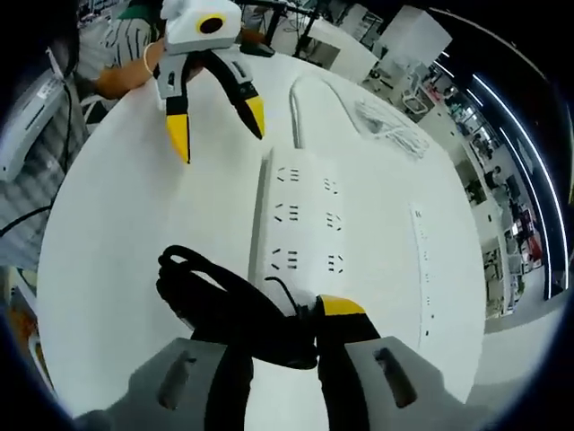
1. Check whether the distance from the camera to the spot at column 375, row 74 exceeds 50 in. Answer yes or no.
yes
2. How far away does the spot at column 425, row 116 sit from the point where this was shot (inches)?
79.2 in
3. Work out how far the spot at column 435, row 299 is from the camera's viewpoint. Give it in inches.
10.3 in
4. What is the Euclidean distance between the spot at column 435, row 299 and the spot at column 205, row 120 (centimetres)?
51.9 cm
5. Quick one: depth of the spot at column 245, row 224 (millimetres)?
201 mm
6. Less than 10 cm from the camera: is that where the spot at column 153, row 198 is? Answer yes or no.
no
